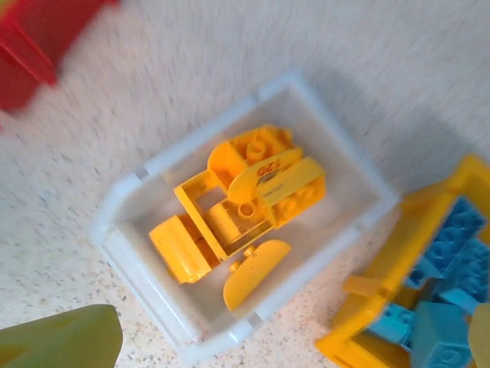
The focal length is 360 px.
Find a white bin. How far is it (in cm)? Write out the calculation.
Pixel: (190, 313)
Edge pixels: (136, 295), (344, 133)
Size in pixels = sqrt((344 - 136)^2 + (295 - 133)^2) = 264 px
True size ≈ 18.1 cm
Distance = focal length * true size / size in pixels = 360 * 18.1 / 264 = 24.7 cm
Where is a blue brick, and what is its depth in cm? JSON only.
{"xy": [441, 356], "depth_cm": 25.0}
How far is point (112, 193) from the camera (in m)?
0.215
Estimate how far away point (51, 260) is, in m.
0.266
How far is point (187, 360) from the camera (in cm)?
23.9
